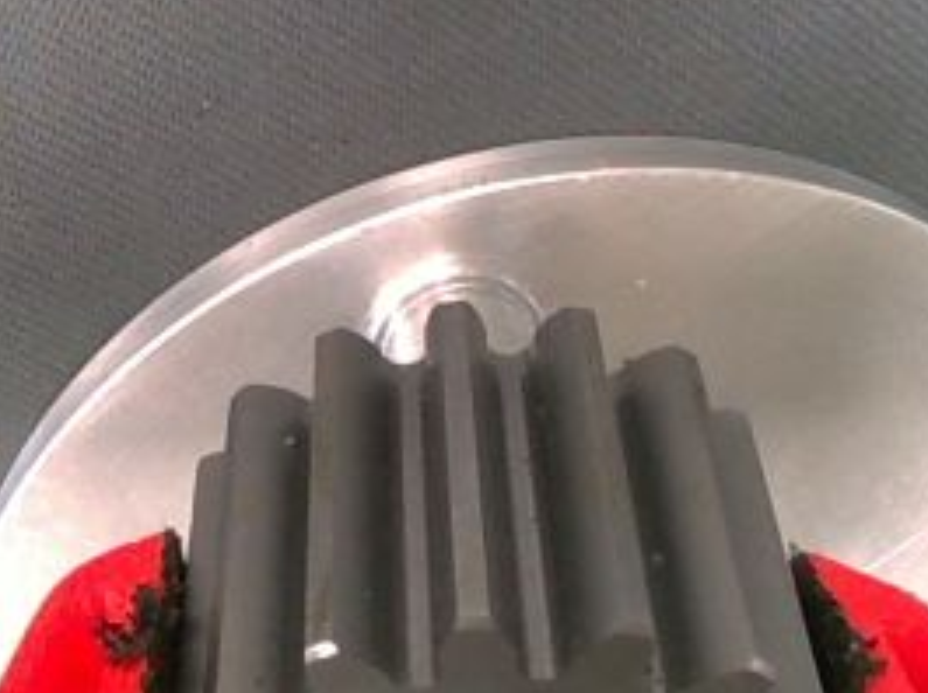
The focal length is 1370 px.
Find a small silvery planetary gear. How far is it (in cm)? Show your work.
Pixel: (499, 670)
Opposite edges: (187, 605), (806, 641)
Size in the image = sqrt((806 - 187)^2 + (641 - 605)^2) = 620 px
True size: about 3.8 cm
Distance = focal length * true size / size in the image = 1370 * 3.8 / 620 = 8.4 cm
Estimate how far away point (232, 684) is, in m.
0.079
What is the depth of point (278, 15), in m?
0.118
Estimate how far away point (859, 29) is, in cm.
12.5
